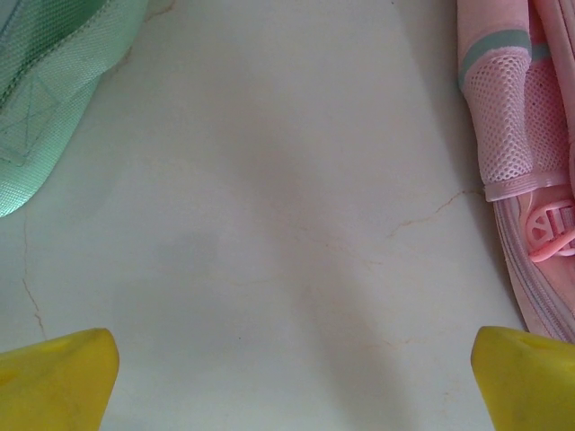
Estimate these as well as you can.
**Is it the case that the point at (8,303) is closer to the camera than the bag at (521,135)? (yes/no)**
yes

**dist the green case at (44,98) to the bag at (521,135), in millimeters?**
It comes to 238 mm.

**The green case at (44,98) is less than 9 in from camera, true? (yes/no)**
yes

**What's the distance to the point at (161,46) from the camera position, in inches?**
Maybe 7.5 in.

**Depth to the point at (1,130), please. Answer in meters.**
Estimated at 0.120 m.

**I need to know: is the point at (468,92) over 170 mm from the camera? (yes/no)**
yes

